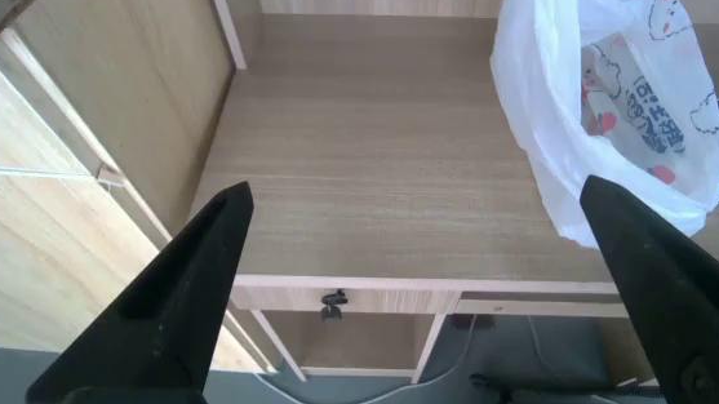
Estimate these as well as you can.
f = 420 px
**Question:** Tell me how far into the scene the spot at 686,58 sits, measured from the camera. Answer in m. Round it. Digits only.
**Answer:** 0.43

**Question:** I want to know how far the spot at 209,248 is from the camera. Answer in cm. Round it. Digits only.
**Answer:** 10

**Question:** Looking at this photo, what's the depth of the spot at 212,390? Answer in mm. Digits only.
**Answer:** 1034

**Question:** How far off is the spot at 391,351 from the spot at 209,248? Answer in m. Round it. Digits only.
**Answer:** 0.93

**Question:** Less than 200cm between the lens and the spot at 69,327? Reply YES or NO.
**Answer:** YES

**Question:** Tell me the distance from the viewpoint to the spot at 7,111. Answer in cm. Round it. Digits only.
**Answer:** 31

